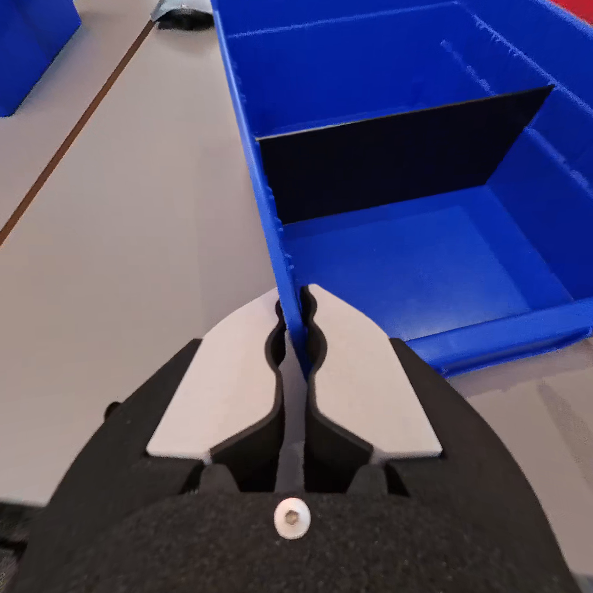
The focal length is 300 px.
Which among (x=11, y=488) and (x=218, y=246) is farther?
(x=218, y=246)

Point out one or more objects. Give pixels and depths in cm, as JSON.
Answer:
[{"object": "black divider", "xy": [395, 151], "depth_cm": 21.0}, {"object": "grey table", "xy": [135, 227], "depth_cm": 26.0}, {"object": "blue bin", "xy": [421, 265], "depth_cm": 22.3}]

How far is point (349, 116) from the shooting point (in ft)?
1.026

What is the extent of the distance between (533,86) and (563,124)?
38 millimetres

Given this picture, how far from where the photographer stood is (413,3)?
0.256m

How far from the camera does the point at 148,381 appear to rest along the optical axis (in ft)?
0.257

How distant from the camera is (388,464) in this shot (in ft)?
0.195

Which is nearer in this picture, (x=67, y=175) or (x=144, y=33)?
(x=67, y=175)

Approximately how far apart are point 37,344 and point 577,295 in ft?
1.227

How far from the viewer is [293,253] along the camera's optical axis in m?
0.234

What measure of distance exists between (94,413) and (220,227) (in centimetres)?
16.2

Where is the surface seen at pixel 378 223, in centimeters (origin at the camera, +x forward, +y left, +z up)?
(24.4, -6.6, 5.8)

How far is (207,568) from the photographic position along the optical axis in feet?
0.135

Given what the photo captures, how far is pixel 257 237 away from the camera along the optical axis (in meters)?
0.248

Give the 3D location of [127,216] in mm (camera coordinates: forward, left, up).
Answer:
(266, 150, 69)

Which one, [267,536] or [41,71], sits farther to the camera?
[41,71]

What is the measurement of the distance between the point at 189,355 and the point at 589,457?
0.216 metres

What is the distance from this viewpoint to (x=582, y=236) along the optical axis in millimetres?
193
